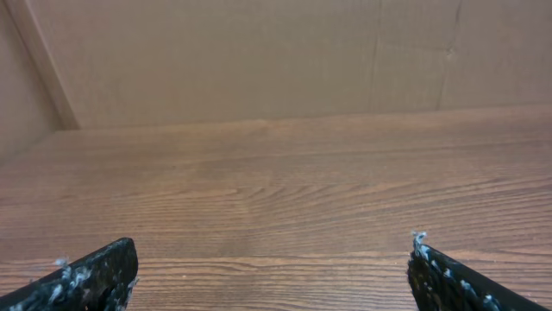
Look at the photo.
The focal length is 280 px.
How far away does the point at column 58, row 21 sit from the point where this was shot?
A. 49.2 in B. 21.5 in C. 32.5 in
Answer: B.
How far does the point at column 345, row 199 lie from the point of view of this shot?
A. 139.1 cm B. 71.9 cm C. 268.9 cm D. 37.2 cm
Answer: D.
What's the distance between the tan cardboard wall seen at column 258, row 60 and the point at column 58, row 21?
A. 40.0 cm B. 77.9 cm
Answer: A.
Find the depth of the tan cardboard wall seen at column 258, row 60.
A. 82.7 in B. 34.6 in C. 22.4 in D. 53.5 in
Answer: C.
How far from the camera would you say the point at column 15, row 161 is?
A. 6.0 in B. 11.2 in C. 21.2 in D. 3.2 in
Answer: C.
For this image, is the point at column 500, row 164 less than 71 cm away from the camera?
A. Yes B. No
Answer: A.
